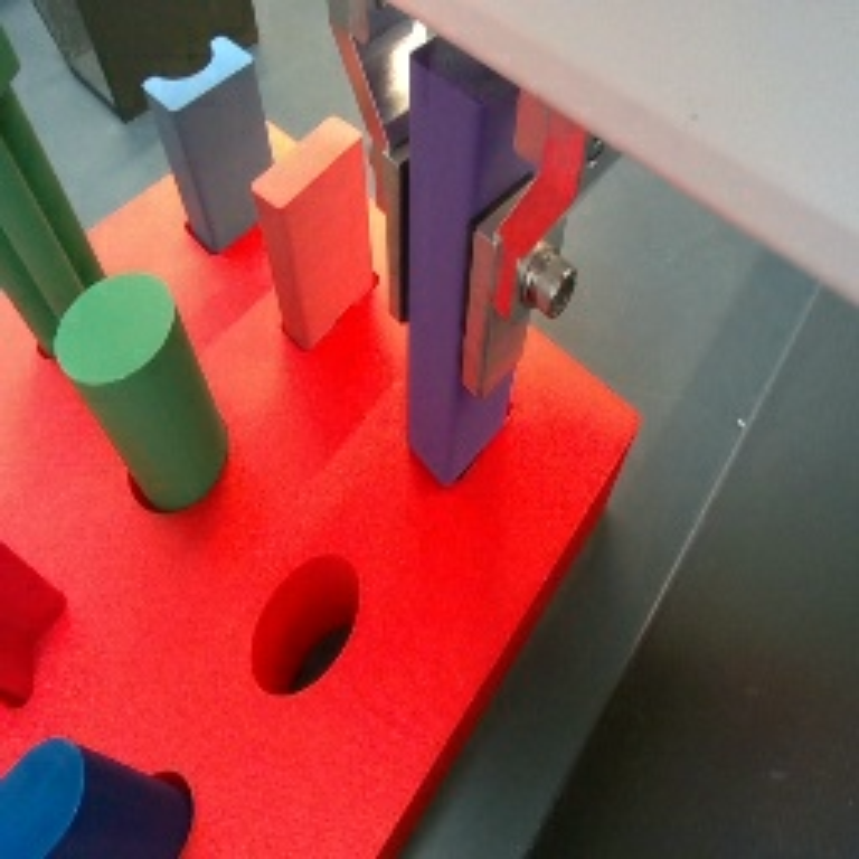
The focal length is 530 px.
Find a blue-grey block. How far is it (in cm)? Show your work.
Pixel: (209, 122)
Edges: (168, 160), (264, 128)
Span in pixels = √((264 - 168)² + (160 - 128)²) = 101 px
Physical span ≈ 4.0 cm
Distance = focal length · physical span / span in pixels = 530 · 4.0 / 101 = 21.0 cm
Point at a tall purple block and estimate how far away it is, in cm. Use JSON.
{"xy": [464, 159], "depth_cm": 10.9}
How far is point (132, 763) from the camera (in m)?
0.14
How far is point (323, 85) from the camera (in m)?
0.39
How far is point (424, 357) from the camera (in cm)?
15.5
